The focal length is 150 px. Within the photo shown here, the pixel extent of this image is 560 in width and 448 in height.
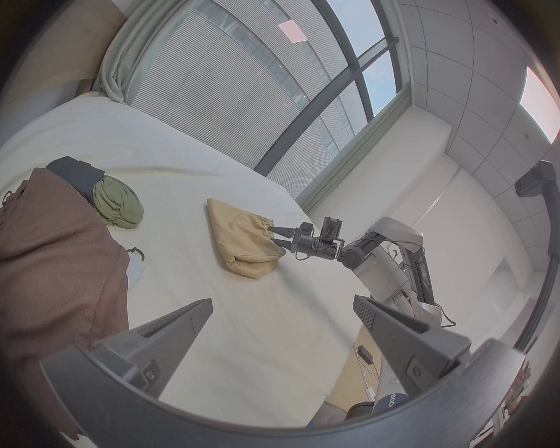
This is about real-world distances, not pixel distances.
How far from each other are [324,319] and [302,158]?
1.676 m

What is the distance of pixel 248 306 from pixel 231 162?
1025 millimetres

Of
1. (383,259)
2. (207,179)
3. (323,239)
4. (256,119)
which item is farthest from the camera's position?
(383,259)

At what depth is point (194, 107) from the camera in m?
0.855

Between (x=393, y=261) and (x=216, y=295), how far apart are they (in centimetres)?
251.9

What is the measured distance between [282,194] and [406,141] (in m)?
2.069

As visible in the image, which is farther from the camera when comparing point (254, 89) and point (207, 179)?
point (254, 89)

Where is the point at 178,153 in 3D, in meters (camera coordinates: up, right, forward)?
(0.325, -0.465, 0.572)

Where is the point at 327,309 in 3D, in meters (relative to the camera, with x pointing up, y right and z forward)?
(-0.318, 0.176, 0.507)

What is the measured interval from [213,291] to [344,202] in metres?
2.178

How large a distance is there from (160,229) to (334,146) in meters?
2.124

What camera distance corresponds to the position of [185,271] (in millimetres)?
266

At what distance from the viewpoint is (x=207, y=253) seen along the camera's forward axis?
0.339m

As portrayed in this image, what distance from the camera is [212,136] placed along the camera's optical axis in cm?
110.0

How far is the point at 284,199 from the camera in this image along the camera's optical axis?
1.322 metres

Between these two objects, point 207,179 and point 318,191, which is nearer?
point 207,179

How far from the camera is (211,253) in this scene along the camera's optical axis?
1.140 feet

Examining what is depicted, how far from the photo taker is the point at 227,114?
102.7cm

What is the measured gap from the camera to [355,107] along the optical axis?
1.506 m

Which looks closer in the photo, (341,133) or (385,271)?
(341,133)

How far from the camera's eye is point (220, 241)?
1.204ft

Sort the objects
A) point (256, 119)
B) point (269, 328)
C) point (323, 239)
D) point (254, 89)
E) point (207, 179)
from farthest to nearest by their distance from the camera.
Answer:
point (256, 119)
point (254, 89)
point (207, 179)
point (323, 239)
point (269, 328)

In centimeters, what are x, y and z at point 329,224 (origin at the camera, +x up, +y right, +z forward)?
(0.1, 14.1, 42.4)
